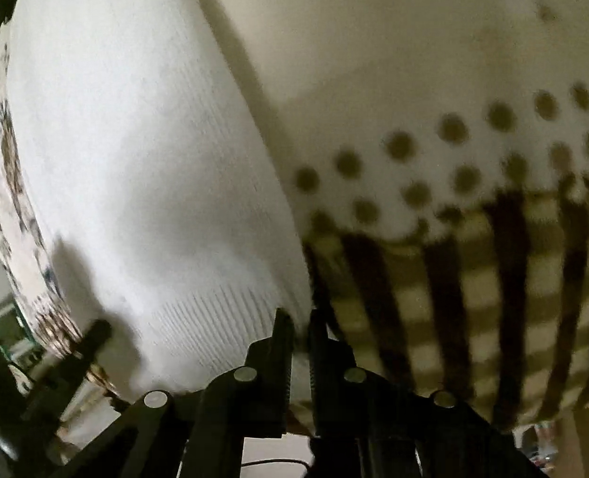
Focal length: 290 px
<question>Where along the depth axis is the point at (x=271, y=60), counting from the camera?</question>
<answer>7 cm, roughly.</answer>
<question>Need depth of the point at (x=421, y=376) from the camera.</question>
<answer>The camera is 9 cm from the point at (x=421, y=376).</answer>
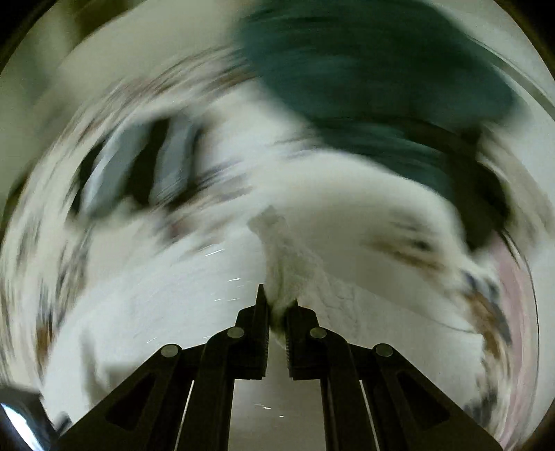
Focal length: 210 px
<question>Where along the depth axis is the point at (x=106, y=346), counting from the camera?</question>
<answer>14 cm, roughly.</answer>
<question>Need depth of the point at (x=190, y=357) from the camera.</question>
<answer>The camera is 7 cm from the point at (x=190, y=357).</answer>
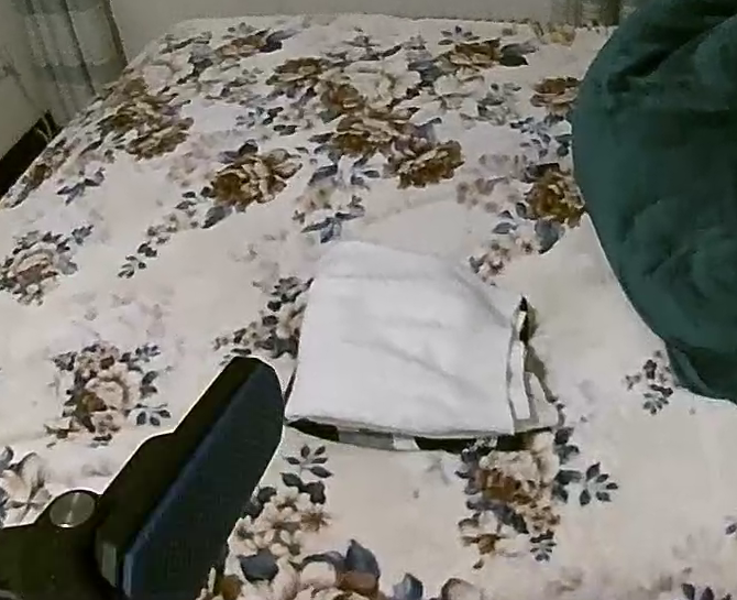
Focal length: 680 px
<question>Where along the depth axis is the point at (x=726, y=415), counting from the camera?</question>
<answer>74 cm, roughly.</answer>
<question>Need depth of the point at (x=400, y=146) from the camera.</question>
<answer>The camera is 118 cm from the point at (x=400, y=146).</answer>
